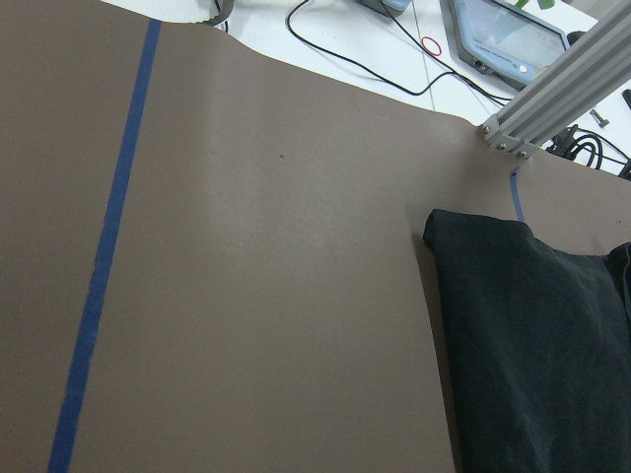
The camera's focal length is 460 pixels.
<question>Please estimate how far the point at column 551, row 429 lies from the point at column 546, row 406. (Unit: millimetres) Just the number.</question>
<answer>18</answer>
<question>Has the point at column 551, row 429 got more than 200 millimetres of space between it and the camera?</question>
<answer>yes</answer>
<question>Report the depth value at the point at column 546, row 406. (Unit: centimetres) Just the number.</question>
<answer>38.7</answer>
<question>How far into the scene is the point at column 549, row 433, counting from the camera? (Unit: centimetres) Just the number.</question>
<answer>37.6</answer>
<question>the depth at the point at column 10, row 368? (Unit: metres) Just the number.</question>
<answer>0.249</answer>
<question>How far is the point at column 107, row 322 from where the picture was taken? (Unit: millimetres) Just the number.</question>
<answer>280</answer>
